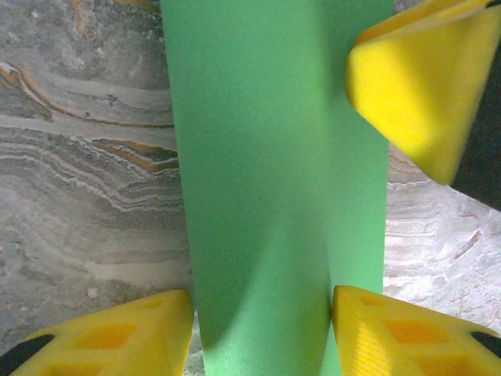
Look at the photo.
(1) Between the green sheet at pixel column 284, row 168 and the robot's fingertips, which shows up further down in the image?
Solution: the robot's fingertips
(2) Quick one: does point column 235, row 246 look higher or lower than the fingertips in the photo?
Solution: higher
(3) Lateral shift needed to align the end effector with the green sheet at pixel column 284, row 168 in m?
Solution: 0.006 m to the right
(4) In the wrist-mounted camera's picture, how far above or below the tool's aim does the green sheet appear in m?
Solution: 0.045 m up
